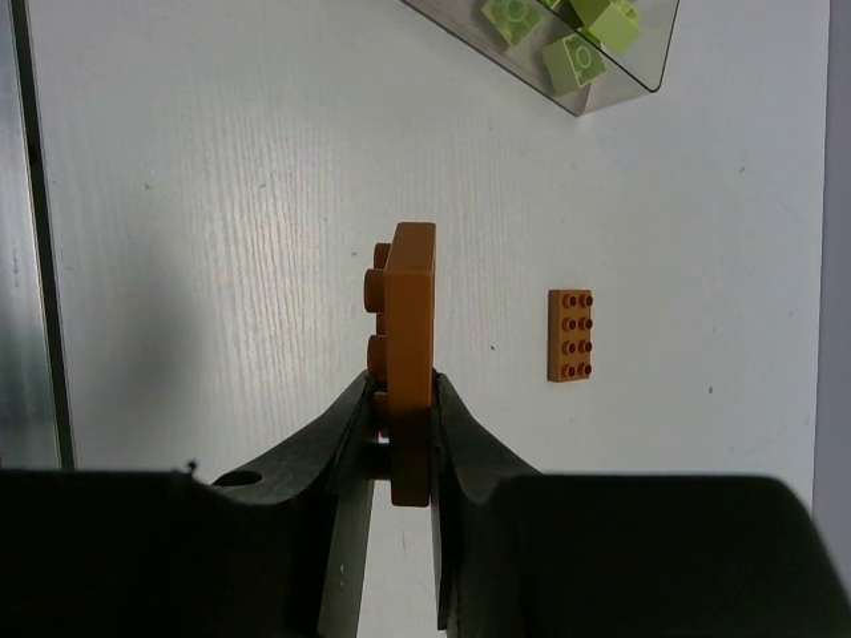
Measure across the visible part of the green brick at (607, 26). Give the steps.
Physical size: about 3.4 cm
Edge pixels: (585, 26), (640, 26)
Apparent size = 640 - 585 = 55 px
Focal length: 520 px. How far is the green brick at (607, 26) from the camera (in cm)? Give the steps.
Distance = focal length * physical size / apparent size = 520 * 3.4 / 55 = 32.1 cm
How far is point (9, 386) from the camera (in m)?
0.21
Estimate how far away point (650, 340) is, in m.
0.42
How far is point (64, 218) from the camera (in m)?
0.21
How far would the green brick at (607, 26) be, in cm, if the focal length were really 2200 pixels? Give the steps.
Distance = focal length * physical size / apparent size = 2200 * 3.4 / 55 = 136.0 cm
